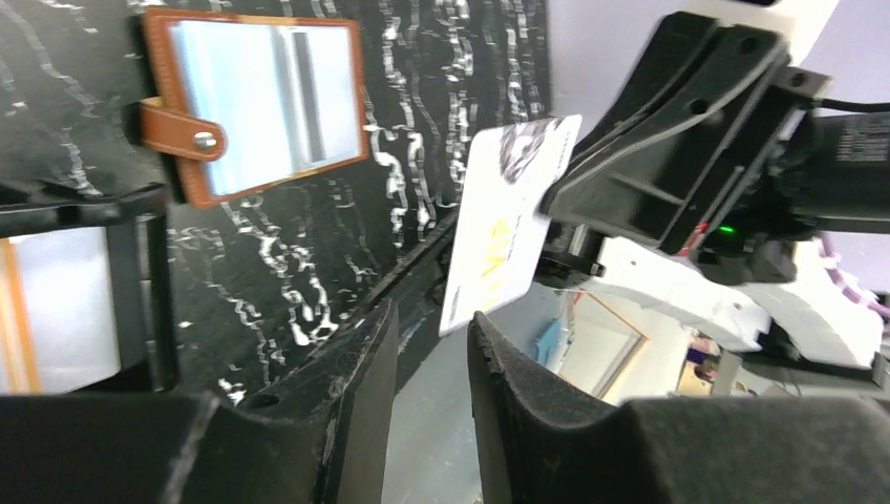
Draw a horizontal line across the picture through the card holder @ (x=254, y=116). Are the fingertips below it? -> Yes.
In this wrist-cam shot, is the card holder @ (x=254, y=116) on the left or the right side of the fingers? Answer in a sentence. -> With respect to the fingers, the card holder is located on the left.
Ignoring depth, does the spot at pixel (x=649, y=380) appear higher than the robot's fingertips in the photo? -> No.
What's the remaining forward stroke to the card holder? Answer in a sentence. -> Counting only the direction the gripper points, the card holder is ahead of the jaw tips by 6 in.
